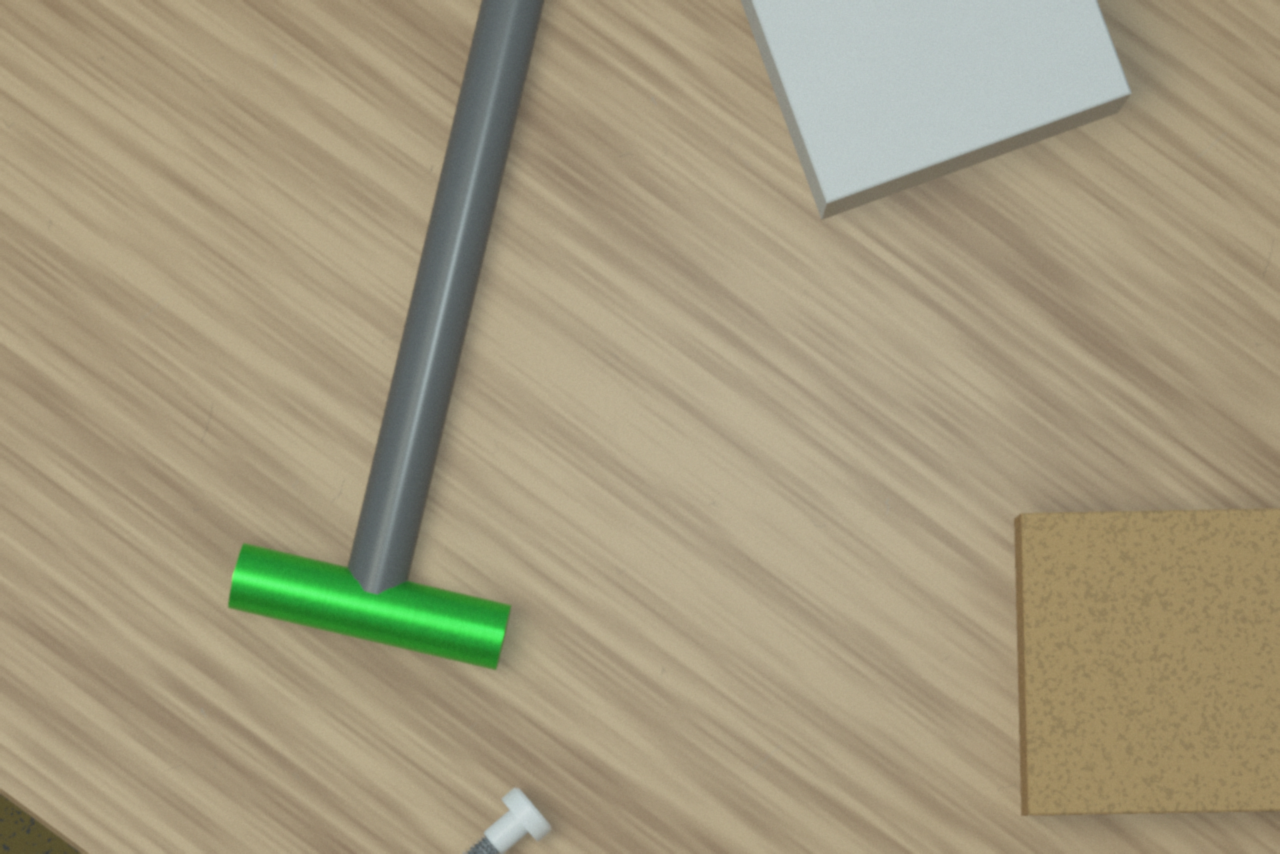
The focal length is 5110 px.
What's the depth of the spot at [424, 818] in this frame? 6.7 ft
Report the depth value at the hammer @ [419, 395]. 6.7 ft
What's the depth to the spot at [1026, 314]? 6.8 ft
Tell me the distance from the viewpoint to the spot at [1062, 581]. 6.6 ft
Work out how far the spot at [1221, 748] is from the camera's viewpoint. 6.6 ft
